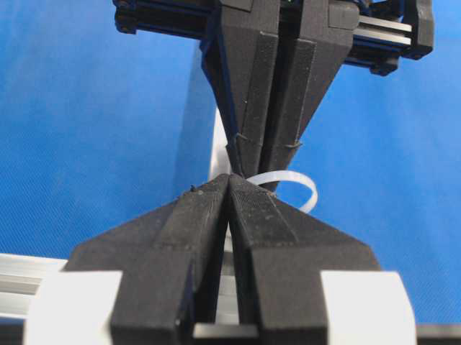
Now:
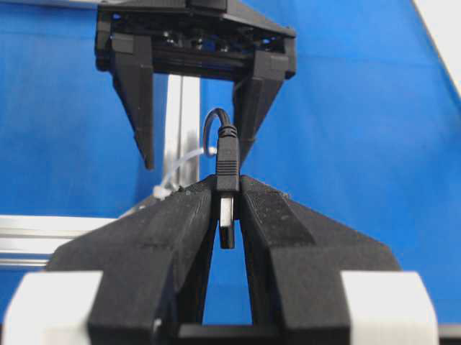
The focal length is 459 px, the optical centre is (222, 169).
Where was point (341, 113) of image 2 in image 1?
[459, 115]
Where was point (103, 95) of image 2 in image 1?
[133, 76]
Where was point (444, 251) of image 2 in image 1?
out of view
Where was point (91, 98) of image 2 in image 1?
[117, 79]
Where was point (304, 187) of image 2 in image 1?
[412, 222]
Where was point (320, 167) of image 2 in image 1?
[434, 193]
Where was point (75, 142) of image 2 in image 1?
[88, 140]
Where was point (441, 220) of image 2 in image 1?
out of view
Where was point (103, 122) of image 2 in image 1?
[129, 113]
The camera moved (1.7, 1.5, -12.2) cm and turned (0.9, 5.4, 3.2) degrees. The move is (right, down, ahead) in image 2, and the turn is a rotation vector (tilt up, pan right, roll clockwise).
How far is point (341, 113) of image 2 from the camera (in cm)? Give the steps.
In image 1: (459, 115)
Lens distortion: small
Corrected for the turn = (459, 115) rotated by (-0.9, -5.4, -3.2) degrees = (403, 113)
Parallax in x = 403 - 341 = 62 px
Pixels from centre = 403 - 222 = 181 px
Depth = (focal length * move right - pixels from centre * move ahead) / parallax = (459 * 1.7 - 181 * (-12.2)) / 62 = (780.3 - (-2208.2)) / 62 = 2988.5 / 62 = 48.2 cm
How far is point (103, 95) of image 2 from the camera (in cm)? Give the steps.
In image 1: (133, 76)
Lens distortion: small
Corrected for the turn = (133, 76) rotated by (-0.9, -5.4, -3.2) degrees = (82, 88)
Parallax in x = 82 - 103 = -21 px
Pixels from centre = 82 - 222 = -140 px
Depth = (focal length * move right - pixels from centre * move ahead) / parallax = (459 * 1.7 - (-140) * (-12.2)) / (-21) = (780.3 - 1708) / (-21) = -927.7 / (-21) = 44.2 cm
